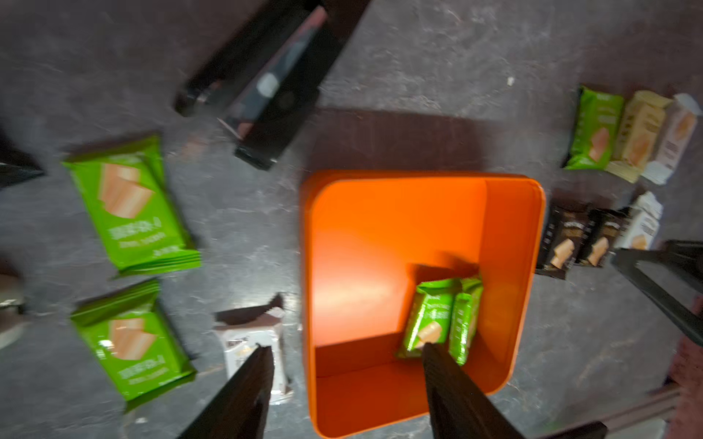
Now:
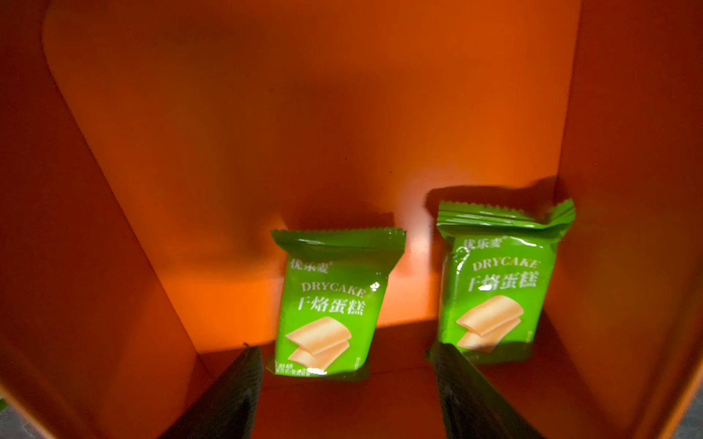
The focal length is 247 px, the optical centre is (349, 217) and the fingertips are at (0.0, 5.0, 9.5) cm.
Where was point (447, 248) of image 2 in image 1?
[420, 297]
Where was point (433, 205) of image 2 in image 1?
[416, 276]
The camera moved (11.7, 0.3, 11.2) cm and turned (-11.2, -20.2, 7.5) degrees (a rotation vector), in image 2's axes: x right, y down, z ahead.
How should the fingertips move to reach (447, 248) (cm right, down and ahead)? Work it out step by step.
Same point in image 1: (420, 297)
Lens distortion: small
Without the rotation = (420, 297) rotated by (11.2, 20.2, -7.5) degrees = (533, 238)
Shift in x = 533 - 447 = 86 px
Pixels from centre = 533 - 349 = 184 px
Depth = (focal length * move right - pixels from centre * move ahead) / shift = (247 * 11.7 - 184 * 11.2) / 86 = (2889.9 - 2060.8) / 86 = 829.1 / 86 = 9.6 cm
Right of the camera = (x - centre x) * depth / focal length = (447 - 349) * 9.6 / 247 = 3.8 cm
Down from the camera = (y - centre y) * depth / focal length = (248 - 217) * 9.6 / 247 = 1.2 cm
From the fingertips = (right, down, depth) - fingertips = (3.8, 1.2, 9.6) - (0.0, 5.0, 9.5) = (3.8, -3.8, 0.1) cm
Would closing now pinch that exact spot? no
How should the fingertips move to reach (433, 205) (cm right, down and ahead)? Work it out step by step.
Same point in image 1: (416, 276)
Lens distortion: small
Without the rotation = (416, 276) rotated by (11.2, 20.2, -7.5) degrees = (526, 215)
Shift in x = 526 - 433 = 93 px
Pixels from centre = 526 - 349 = 177 px
Depth = (focal length * move right - pixels from centre * move ahead) / shift = (247 * 11.7 - 177 * 11.2) / 93 = (2889.9 - 1982.4) / 93 = 907.5 / 93 = 9.8 cm
Right of the camera = (x - centre x) * depth / focal length = (433 - 349) * 9.8 / 247 = 3.3 cm
Down from the camera = (y - centre y) * depth / focal length = (205 - 217) * 9.8 / 247 = -0.5 cm
From the fingertips = (right, down, depth) - fingertips = (3.3, -0.5, 9.8) - (0.0, 5.0, 9.5) = (3.3, -5.5, 0.3) cm
Would closing now pinch that exact spot? no
